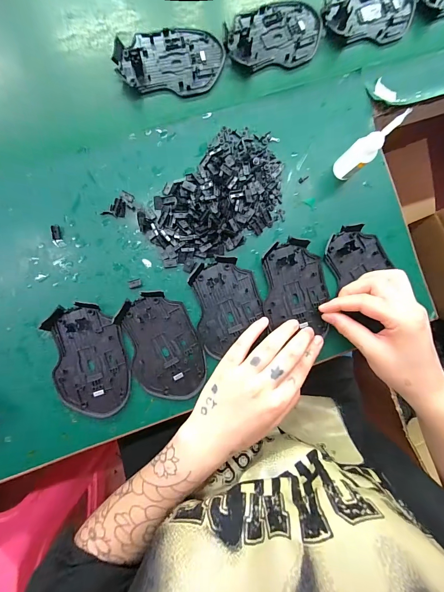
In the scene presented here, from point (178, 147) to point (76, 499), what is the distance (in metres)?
0.846

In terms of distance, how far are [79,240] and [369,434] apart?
403 mm

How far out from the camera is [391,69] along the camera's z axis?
1.078 ft

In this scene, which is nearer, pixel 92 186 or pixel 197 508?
pixel 197 508

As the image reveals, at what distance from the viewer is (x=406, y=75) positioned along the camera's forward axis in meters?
0.329

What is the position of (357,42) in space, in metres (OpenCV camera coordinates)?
(0.159, -0.296, 0.327)

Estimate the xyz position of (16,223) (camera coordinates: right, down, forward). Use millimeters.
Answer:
(-210, -74, 286)

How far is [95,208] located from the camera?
0.963 ft

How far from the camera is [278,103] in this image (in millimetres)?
316

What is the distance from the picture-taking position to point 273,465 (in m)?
0.290

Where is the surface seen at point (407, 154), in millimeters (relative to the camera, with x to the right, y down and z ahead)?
(444, -339, 669)

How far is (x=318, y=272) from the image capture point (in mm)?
313

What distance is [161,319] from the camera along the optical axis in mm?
296

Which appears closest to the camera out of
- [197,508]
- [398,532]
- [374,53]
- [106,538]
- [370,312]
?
[398,532]

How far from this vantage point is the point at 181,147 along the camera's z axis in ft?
0.993

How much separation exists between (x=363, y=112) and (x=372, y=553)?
0.409 metres

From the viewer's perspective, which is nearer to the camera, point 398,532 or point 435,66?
point 398,532

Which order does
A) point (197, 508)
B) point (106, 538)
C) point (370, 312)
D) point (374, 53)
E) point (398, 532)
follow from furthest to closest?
point (374, 53), point (106, 538), point (370, 312), point (197, 508), point (398, 532)

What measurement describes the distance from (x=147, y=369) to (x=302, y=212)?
9.50 inches

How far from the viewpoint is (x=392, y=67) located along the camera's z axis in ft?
1.077

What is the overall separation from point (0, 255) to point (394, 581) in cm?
41.0

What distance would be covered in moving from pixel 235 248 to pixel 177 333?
4.36 inches

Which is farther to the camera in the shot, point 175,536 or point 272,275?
point 272,275
